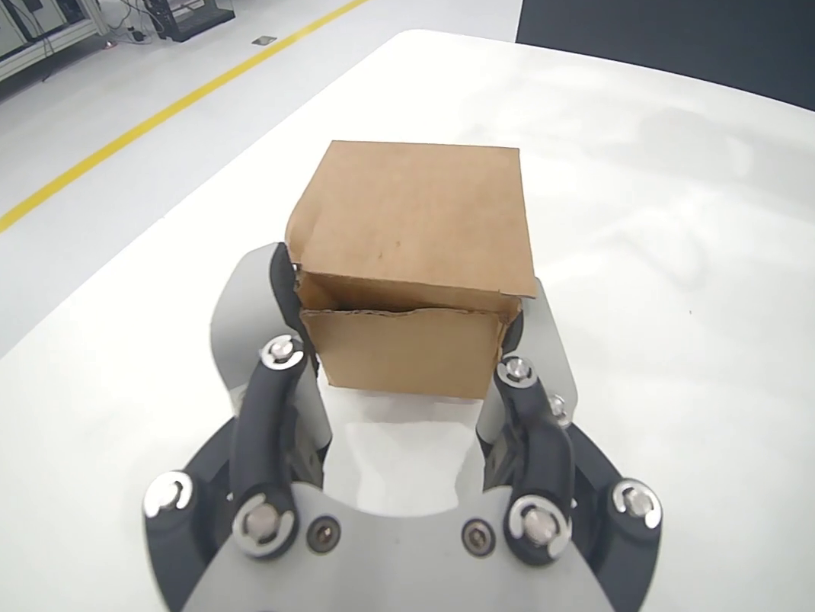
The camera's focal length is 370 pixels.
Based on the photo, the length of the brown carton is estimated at 10 cm.
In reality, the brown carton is 7 cm wide.
